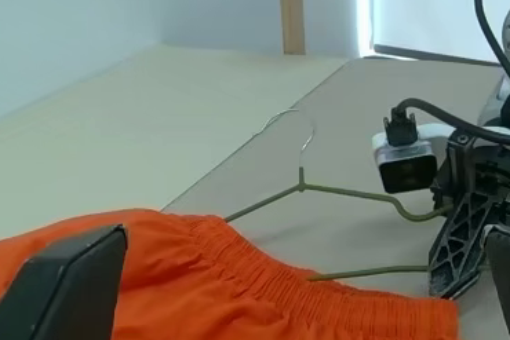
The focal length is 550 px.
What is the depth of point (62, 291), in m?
0.073
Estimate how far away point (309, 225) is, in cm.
48.2
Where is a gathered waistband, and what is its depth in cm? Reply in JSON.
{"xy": [324, 303], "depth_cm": 36.6}
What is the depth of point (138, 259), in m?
0.393
